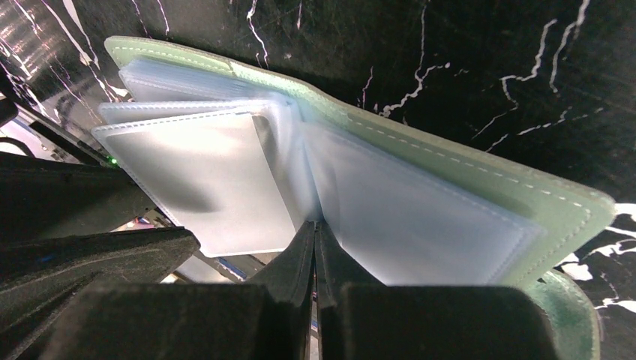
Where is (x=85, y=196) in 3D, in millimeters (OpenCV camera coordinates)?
(-90, 5, 124)

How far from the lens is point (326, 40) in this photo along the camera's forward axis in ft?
0.259

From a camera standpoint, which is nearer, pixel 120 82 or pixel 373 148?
pixel 373 148

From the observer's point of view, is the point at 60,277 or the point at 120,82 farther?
the point at 120,82

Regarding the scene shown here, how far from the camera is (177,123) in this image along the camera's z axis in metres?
0.101

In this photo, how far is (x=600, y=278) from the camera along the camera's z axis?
3.47 inches

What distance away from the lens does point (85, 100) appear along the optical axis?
20.3 cm

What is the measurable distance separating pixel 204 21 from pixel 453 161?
0.265 feet

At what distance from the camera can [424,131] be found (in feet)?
0.273

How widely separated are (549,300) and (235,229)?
121 mm

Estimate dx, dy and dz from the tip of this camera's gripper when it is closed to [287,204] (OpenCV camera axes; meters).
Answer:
(-0.011, -0.010, -0.016)

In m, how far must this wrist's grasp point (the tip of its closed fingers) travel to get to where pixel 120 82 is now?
0.117

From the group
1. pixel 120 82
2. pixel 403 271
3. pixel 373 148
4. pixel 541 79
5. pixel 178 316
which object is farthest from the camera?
pixel 120 82

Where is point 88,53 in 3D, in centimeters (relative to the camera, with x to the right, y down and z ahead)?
(-11.0, -6.2, 15.3)

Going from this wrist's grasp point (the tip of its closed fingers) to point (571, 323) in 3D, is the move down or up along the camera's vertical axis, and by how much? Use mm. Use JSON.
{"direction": "down", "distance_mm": 23}

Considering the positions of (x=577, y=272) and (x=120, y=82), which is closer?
(x=577, y=272)

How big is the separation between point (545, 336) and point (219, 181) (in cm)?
11.1

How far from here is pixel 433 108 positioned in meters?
0.077

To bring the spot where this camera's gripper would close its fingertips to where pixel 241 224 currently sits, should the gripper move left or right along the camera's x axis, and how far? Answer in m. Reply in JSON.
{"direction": "left", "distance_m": 0.033}

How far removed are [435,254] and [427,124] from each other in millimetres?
40

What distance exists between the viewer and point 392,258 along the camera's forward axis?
0.113 meters

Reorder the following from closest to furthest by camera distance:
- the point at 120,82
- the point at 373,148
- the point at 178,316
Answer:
the point at 178,316 < the point at 373,148 < the point at 120,82

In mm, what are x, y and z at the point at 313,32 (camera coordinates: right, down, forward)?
(-1, -37, 79)

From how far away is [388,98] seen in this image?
82 mm

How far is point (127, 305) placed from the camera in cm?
3.2

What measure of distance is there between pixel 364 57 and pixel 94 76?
6.36 inches

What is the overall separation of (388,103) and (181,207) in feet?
0.315
